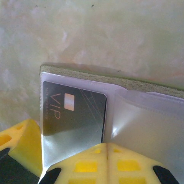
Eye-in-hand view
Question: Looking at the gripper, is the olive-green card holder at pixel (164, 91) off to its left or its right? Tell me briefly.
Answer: My answer: right.

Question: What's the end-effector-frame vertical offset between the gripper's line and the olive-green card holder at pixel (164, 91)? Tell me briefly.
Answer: Estimate: 39 mm up.

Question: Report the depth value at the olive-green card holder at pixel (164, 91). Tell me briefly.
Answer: About 79 mm from the camera.

